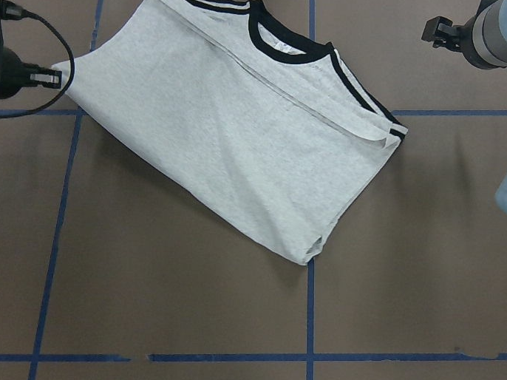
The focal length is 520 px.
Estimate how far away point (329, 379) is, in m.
0.747
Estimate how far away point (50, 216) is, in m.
0.825
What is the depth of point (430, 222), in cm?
83.1
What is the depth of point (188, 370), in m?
0.748
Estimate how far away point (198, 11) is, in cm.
93.2
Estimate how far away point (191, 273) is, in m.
0.798
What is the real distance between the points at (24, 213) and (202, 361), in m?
0.375
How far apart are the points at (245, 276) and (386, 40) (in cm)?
49.1
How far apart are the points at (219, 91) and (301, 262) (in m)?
0.333
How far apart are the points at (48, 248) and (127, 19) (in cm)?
42.9
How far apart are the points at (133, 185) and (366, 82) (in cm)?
43.7
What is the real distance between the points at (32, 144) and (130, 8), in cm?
30.7
